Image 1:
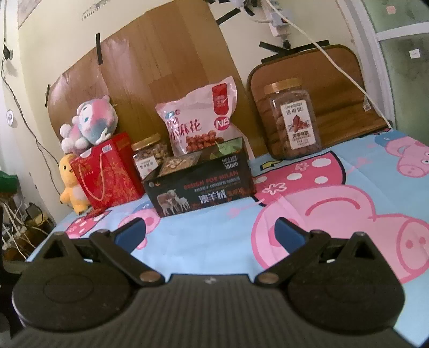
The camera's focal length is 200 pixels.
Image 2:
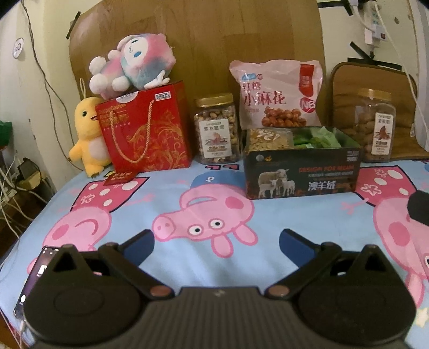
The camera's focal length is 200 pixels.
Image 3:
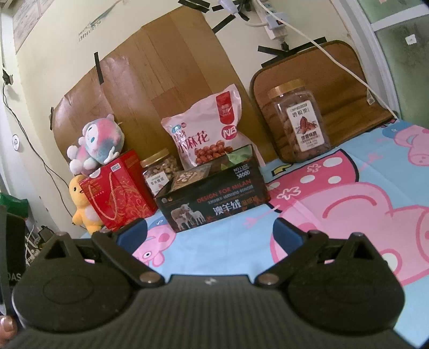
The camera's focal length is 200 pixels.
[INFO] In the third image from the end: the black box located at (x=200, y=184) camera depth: 345 mm
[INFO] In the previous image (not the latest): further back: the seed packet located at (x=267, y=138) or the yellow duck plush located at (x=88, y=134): the yellow duck plush
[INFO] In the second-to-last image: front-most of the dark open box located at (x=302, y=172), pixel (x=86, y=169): the dark open box located at (x=302, y=172)
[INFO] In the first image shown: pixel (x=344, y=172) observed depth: 277 mm
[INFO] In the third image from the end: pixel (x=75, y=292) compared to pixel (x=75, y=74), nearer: pixel (x=75, y=292)
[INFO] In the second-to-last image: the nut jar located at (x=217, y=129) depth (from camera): 409 mm
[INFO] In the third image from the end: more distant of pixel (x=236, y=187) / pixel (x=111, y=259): pixel (x=236, y=187)
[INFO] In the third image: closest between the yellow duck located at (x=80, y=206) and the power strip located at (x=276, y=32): the power strip
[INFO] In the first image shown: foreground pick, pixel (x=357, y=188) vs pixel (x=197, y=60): pixel (x=357, y=188)
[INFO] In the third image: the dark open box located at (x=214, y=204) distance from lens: 343 mm
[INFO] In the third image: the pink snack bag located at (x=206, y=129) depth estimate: 508 mm
